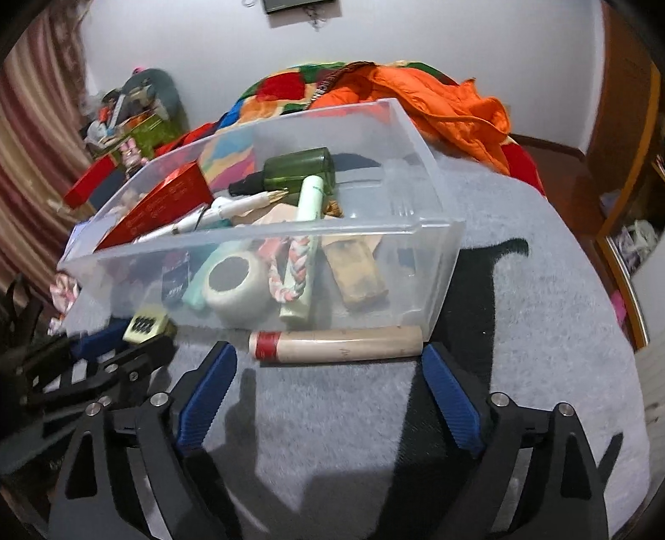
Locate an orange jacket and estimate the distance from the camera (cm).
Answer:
[451,102], 35.3 cm

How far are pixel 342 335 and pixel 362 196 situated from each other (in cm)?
13.1

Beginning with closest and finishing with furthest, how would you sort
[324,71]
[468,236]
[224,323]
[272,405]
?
1. [272,405]
2. [224,323]
3. [468,236]
4. [324,71]

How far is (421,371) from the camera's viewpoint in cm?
11.1

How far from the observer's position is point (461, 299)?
5.09 inches

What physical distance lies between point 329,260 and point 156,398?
7.5 cm

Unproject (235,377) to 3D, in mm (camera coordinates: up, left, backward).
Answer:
(-56, 51, -122)

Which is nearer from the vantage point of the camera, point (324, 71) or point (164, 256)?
point (164, 256)

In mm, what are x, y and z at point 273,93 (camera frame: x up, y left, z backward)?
(515, 166, -617)

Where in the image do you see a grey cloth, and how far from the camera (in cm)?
(544,313), 11.4 cm

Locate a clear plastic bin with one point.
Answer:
(442, 267)

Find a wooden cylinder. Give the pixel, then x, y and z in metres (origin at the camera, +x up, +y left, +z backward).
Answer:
(341, 344), at (-0.033, -0.004, -0.114)

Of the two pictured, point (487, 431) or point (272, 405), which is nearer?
point (487, 431)

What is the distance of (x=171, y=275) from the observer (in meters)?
0.103

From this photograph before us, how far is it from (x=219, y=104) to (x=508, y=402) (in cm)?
195.0

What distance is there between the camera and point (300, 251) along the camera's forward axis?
0.275ft

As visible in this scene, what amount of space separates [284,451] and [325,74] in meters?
0.855

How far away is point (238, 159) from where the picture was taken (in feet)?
0.710

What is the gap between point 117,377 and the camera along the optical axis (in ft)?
0.276

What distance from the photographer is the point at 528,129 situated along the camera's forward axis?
1.305m

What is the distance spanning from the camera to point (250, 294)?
4.22 inches
